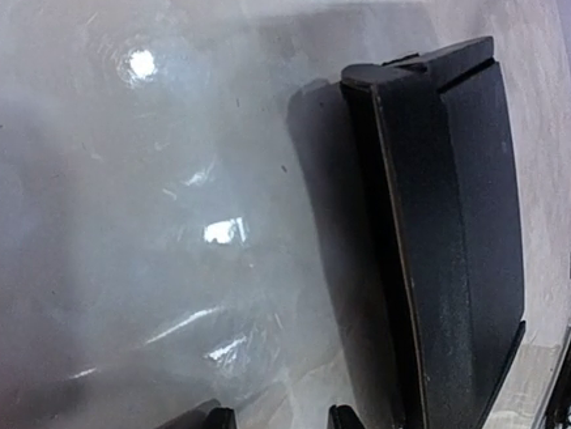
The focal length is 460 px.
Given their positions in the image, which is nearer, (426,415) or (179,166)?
(179,166)

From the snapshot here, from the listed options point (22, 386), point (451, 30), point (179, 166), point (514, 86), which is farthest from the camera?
point (514, 86)

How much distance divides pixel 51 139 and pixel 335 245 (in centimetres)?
8.0

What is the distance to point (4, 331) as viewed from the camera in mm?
65

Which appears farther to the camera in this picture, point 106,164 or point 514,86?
point 514,86

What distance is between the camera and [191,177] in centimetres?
9.2

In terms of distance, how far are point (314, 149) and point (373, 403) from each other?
8.6 cm

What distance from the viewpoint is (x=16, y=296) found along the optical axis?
66 mm

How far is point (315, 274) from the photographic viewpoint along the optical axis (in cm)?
12.1

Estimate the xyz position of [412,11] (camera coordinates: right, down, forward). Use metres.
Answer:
(0.049, -0.078, 0.162)

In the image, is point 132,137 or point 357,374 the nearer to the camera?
point 132,137

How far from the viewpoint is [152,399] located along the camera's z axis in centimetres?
8.5

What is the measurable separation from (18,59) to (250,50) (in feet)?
0.177

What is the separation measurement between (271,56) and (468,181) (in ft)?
0.210

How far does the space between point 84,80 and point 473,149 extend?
4.15 inches

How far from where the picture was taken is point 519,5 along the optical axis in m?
0.295

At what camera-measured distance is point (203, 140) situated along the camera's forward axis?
0.308 feet

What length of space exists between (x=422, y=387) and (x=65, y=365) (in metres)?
0.084

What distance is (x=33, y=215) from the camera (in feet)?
0.225

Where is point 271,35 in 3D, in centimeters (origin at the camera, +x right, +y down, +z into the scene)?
(-0.3, -4.4, 10.8)

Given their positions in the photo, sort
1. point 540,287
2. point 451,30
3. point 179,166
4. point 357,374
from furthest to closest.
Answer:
point 540,287 > point 451,30 > point 357,374 > point 179,166

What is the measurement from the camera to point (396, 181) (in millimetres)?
93

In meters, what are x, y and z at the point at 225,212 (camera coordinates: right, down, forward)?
(-0.013, 0.000, 0.098)
